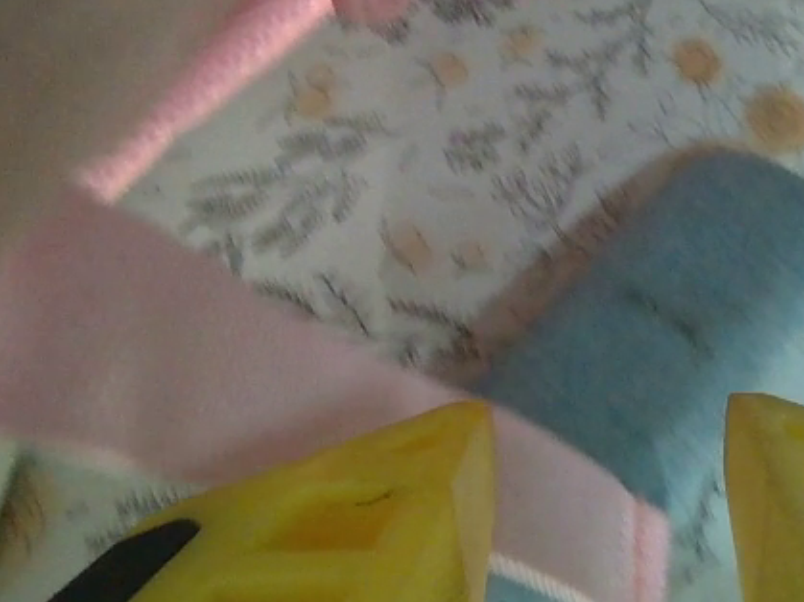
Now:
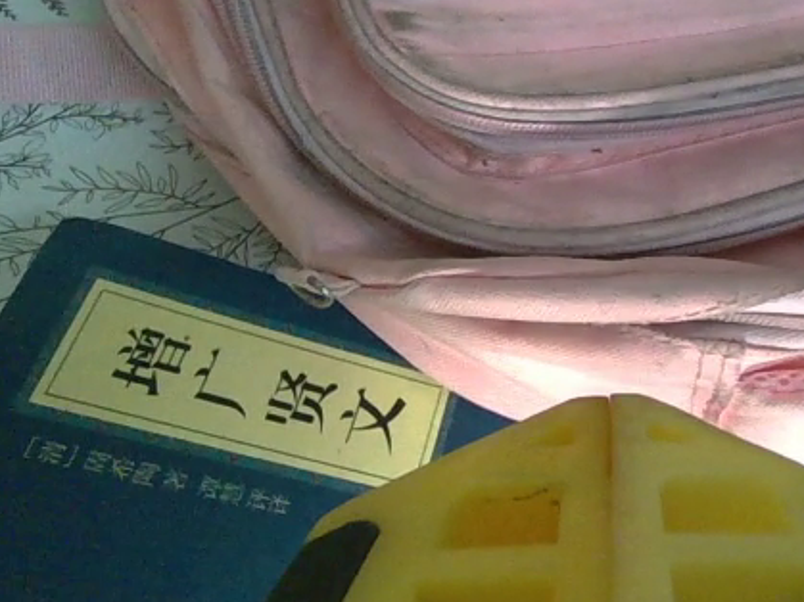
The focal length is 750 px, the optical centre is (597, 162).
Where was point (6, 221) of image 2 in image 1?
out of view
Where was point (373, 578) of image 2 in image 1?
on the gripper
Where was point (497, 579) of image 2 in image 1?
on the gripper
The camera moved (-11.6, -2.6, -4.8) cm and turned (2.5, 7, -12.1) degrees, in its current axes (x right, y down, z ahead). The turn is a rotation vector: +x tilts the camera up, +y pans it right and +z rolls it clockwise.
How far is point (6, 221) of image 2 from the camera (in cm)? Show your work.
In image 1: out of view, so can't triangulate
Depth by eye: about 19.4 cm
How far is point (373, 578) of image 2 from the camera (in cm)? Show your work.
In image 1: it moves with the camera, so can't triangulate
Depth by eye: about 5.7 cm
